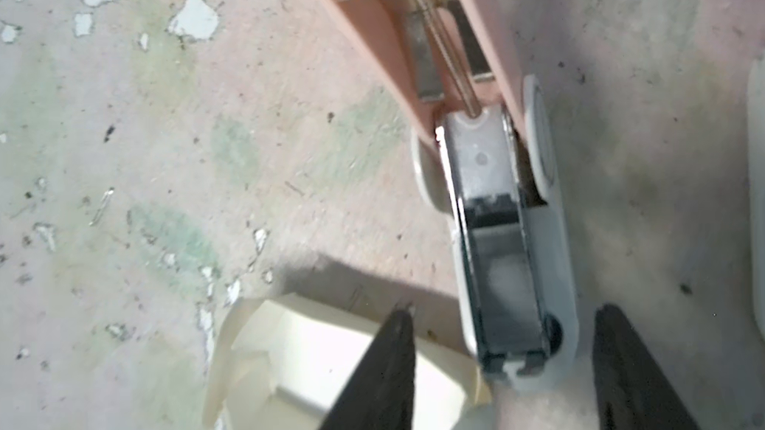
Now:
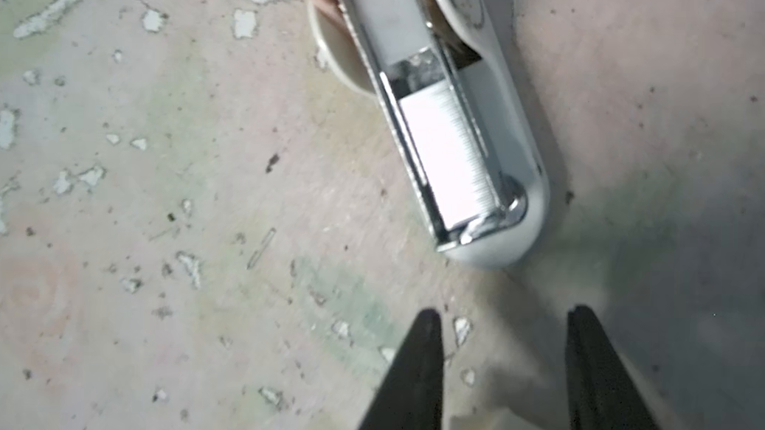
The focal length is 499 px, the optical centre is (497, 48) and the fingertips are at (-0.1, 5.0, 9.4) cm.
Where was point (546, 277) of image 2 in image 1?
[318, 182]
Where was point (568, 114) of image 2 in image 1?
[325, 54]
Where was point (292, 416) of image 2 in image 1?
[133, 343]
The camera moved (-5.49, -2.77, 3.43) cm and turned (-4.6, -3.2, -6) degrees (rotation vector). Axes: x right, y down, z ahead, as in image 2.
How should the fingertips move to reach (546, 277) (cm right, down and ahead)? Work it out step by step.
Match in image 1: (318, 182)
Lens distortion: small
With the camera's turn undone = (318, 182) rotated by (4.6, 3.2, 6) degrees = (341, 121)
Disparity in x = 341 - 546 = -205 px
Pixels from centre = 341 - 497 = -156 px
Depth = (focal length * move right - pixels from centre * move ahead) / disparity = (499 * (-5.49) - (-156) * 3.43) / (-205) = (-2739.51 - (-535.08)) / (-205) = -2204.43 / (-205) = 10.8 cm
Right of the camera ≈ 1.0 cm
Down from the camera ≈ 4.6 cm
From the fingertips = (right, down, depth) - fingertips = (1.0, 4.6, 10.8) - (-0.1, 5.0, 9.4) = (1.1, -0.4, 1.4) cm
Between the fingers? maybe
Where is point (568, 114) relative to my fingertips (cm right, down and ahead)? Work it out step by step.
Match in image 1: (325, 54)
Lens distortion: small
With the camera's turn undone = (325, 54) rotated by (4.6, 3.2, 6) degrees = (357, -2)
Disparity in x = 357 - 568 = -211 px
Pixels from centre = 357 - 497 = -140 px
Depth = (focal length * move right - pixels from centre * move ahead) / disparity = (499 * (-5.49) - (-140) * 3.43) / (-211) = (-2739.51 - (-480.2)) / (-211) = -2259.31 / (-211) = 10.7 cm
Right of the camera = (x - centre x) * depth / focal length = (568 - 497) * 10.7 / 499 = 1.5 cm
Down from the camera = (y - centre y) * depth / focal length = (114 - 48) * 10.7 / 499 = 1.4 cm
From the fingertips = (right, down, depth) - fingertips = (1.5, 1.4, 10.7) - (-0.1, 5.0, 9.4) = (1.6, -3.6, 1.3) cm
Between the fingers? no
